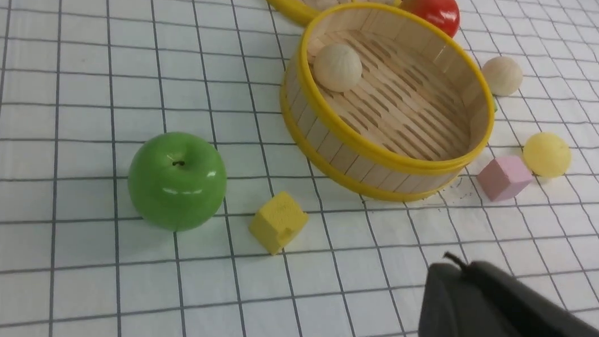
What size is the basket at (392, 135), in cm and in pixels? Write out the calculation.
Real size ≈ 21.4 cm
Edge pixels: (308, 26), (456, 174)
Size in pixels = √((456 - 308)² + (174 - 26)²) = 209 px
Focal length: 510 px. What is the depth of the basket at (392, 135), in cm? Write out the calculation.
Distance from the camera = focal length × real size / size in pixels = 510 × 21.4 / 209 = 52.2 cm
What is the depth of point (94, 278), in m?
0.405
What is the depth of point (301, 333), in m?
0.428
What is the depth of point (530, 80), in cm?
73.9
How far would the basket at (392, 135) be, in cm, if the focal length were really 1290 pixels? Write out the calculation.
Distance from the camera = focal length × real size / size in pixels = 1290 × 21.4 / 209 = 132.1 cm
